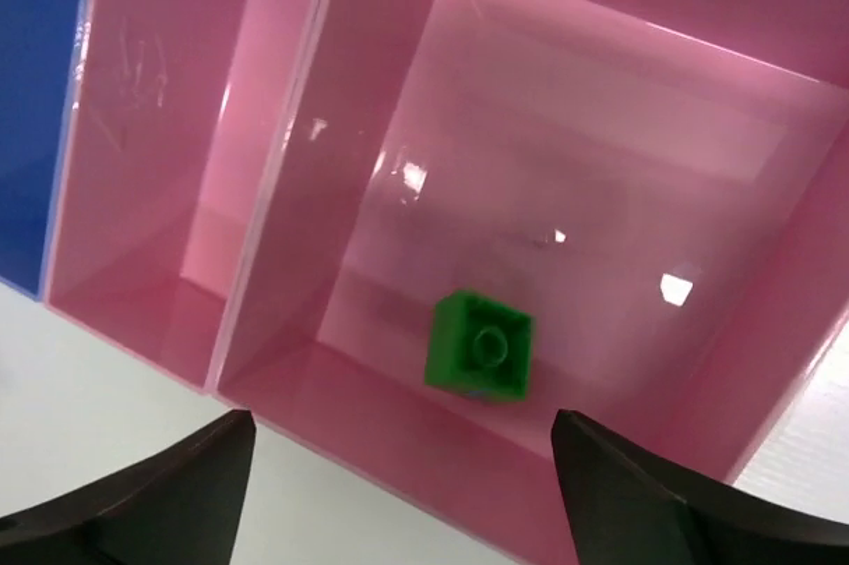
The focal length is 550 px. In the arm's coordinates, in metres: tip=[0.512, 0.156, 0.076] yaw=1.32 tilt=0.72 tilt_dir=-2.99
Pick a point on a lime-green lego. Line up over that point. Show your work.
Lime-green lego: pixel (481, 338)
Where the gripper would land: (452, 371)
Gap right in the picture ≈ 0.009 m
Gap up in the picture ≈ 0.012 m
Picture right, in the arm's axes = (cos(yaw), sin(yaw)) = (cos(1.32), sin(1.32)) = (0.248, 0.969)
Picture up, in the arm's axes = (-sin(yaw), cos(yaw)) = (-0.969, 0.248)
Move = gap right × picture right + gap up × picture up = 0.009 × (0.248, 0.969) + 0.012 × (-0.969, 0.248) = (-0.009, 0.012) m
New position = tip + move = (0.512, 0.156) + (-0.009, 0.012) = (0.503, 0.168) m
Distance to move = √((-0.009)² + 0.012²) = 0.015 m
Lined up already (within 0.02 m)? 0.015 < 0.02, so yes
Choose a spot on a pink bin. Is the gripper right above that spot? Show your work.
Pink bin: pixel (180, 122)
Where the gripper would land: (452, 371)
Gap right in the picture ≈ -0.114 m
Gap up in the picture ≈ 0.094 m
Picture right, in the arm's axes = (cos(yaw), sin(yaw)) = (cos(1.32), sin(1.32)) = (0.248, 0.969)
Picture up, in the arm's axes = (-sin(yaw), cos(yaw)) = (-0.969, 0.248)
Move = gap right × picture right + gap up × picture up = -0.114 × (0.248, 0.969) + 0.094 × (-0.969, 0.248) = (-0.119, -0.087) m
New position = tip + move = (0.512, 0.156) + (-0.119, -0.087) = (0.393, 0.069) m
Distance to move = √((-0.119)² + (-0.087)²) = 0.147 m
Lined up (within 0.02 m)? 0.147 ≥ 0.02, so no
